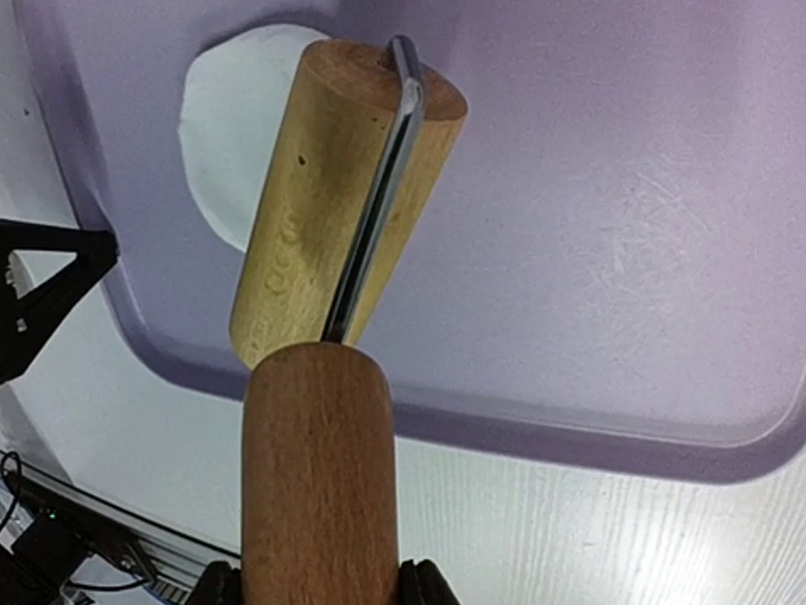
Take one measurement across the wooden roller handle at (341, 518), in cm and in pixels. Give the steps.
Real size ~ 2.4 cm
Edges: (242, 518), (395, 518)
Size in pixels = 395 - 242 = 153 px
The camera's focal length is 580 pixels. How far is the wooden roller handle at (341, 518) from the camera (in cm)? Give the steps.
Distance from the camera = focal length * real size / size in pixels = 580 * 2.4 / 153 = 9.1 cm
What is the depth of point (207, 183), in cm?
22.2
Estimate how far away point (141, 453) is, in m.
0.38
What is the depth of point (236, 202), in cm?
22.0
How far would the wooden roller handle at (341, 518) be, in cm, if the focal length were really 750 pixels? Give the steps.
Distance from the camera = focal length * real size / size in pixels = 750 * 2.4 / 153 = 11.8 cm
